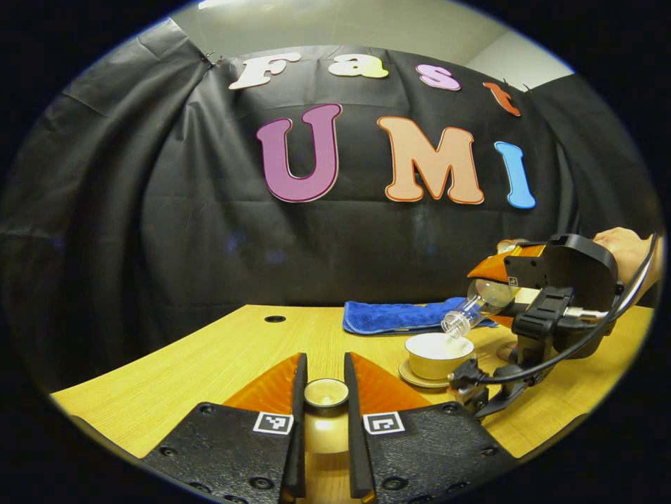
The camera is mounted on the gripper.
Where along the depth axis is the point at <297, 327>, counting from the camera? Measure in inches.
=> Around 18.7 in.
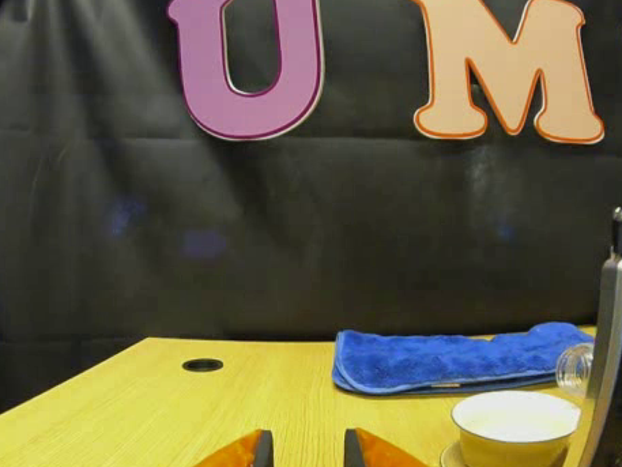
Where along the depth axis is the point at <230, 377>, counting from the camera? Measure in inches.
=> Around 19.1 in.
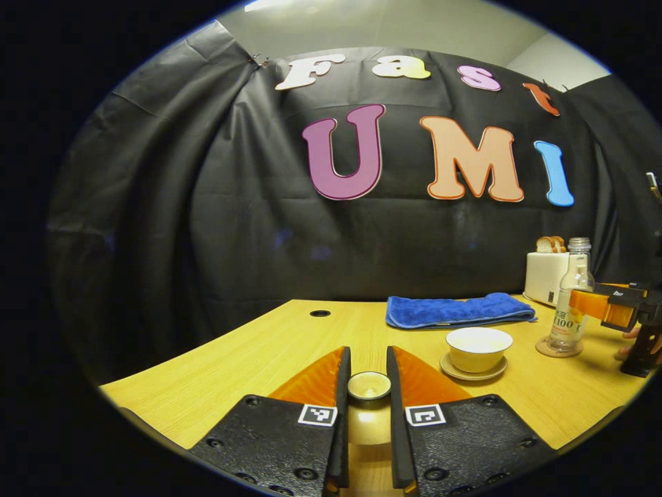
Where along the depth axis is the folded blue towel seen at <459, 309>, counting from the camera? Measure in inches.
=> Around 14.9 in.
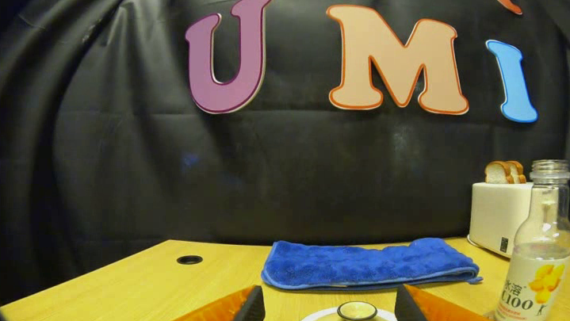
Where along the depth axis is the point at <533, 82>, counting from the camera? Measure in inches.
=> Around 17.4 in.
